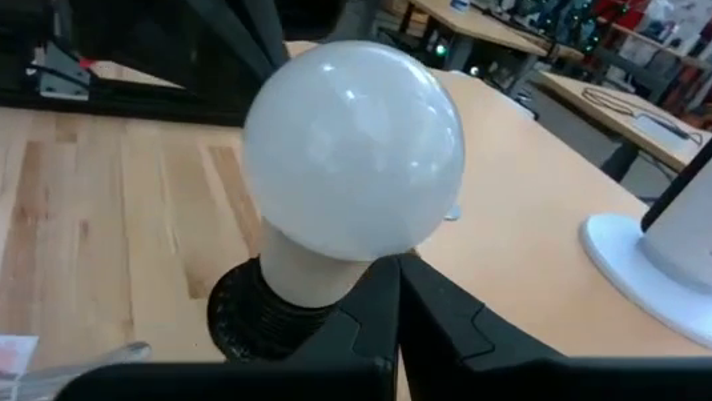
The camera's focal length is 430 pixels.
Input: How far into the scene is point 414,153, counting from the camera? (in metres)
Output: About 0.104 m.
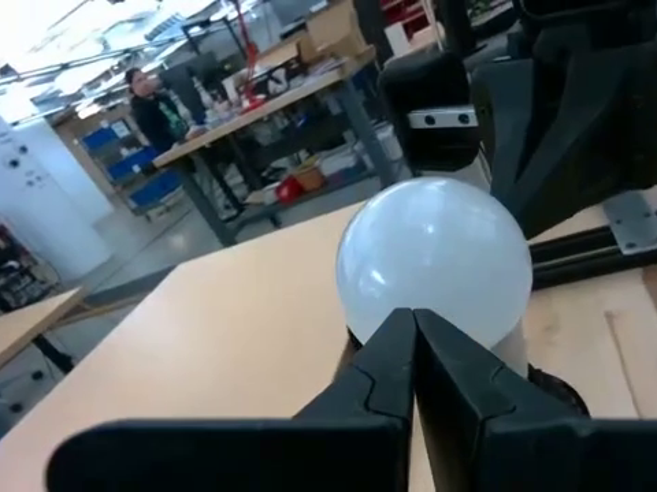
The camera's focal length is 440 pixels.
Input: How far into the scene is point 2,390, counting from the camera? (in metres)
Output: About 3.344 m.
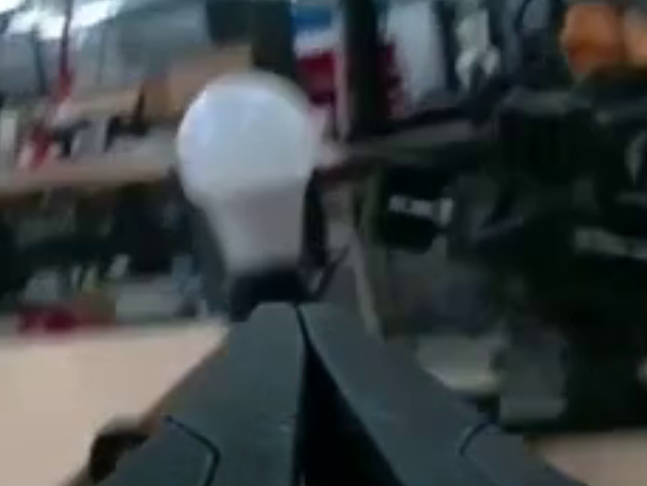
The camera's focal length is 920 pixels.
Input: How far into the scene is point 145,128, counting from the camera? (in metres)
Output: About 2.705 m.
